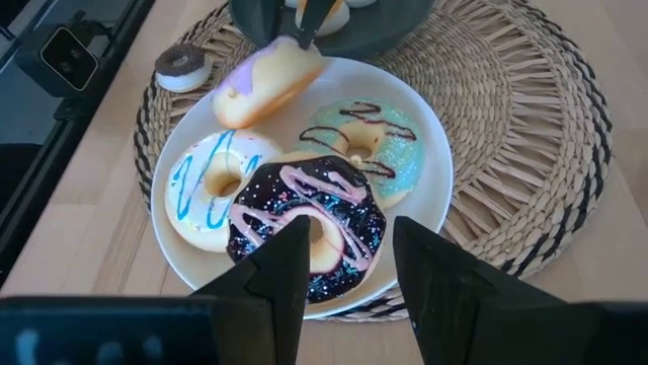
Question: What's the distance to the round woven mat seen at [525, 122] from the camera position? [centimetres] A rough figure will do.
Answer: 24 cm

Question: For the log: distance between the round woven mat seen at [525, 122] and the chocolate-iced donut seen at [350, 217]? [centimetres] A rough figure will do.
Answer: 17 cm

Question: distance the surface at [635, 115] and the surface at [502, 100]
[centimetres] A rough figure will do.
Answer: 9 cm

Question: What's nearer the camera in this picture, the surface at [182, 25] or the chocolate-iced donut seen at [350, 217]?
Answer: the chocolate-iced donut seen at [350, 217]

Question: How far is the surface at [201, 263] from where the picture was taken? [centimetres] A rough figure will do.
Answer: 19 cm

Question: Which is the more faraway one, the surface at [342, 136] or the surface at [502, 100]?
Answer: the surface at [502, 100]

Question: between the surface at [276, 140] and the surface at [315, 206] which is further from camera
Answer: the surface at [276, 140]

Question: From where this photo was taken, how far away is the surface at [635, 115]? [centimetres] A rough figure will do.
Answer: 24 cm

